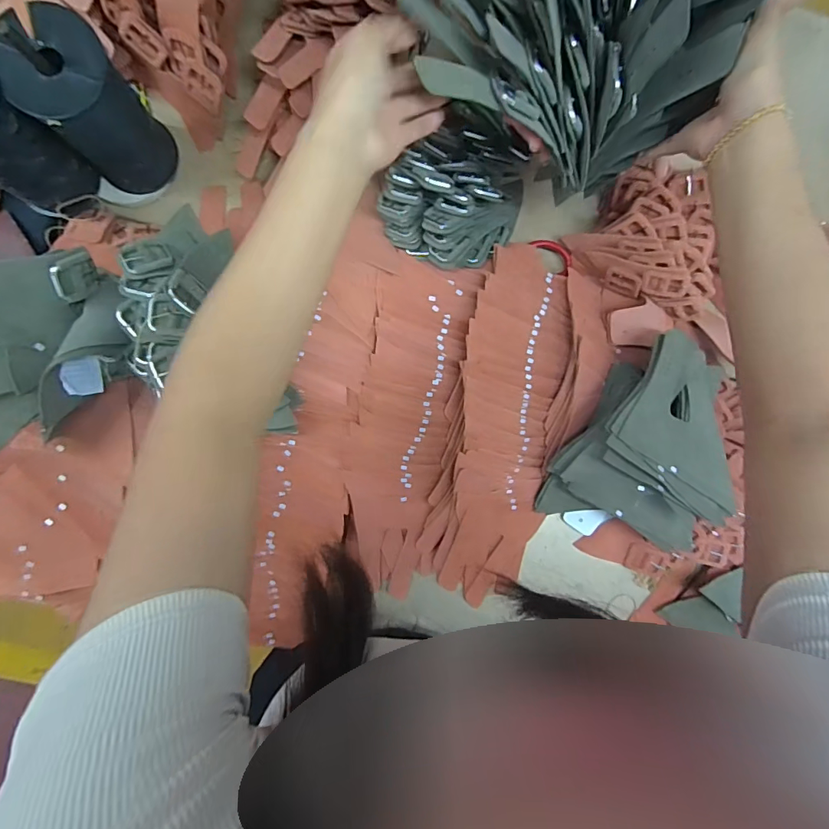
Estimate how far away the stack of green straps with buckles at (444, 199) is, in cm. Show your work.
Edges: (483, 115), (433, 265)
Actual size ≈ 19.7 cm
Size in the image = √((483 - 433)² + (265 - 115)²) = 158 px
Focal length ≈ 450 px
Depth = focal length × actual size / size in the image = 450 × 19.7 / 158 = 56.1 cm
